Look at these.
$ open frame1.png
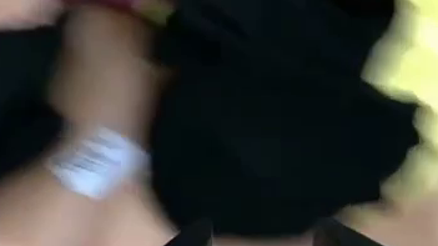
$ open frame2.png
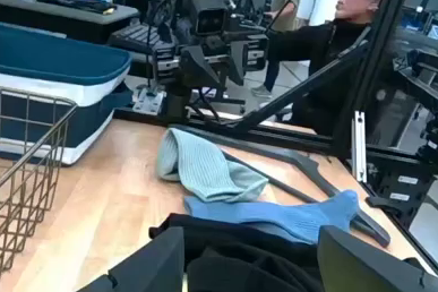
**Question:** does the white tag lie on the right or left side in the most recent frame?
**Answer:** Right.

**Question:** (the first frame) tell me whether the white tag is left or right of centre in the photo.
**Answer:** Left.

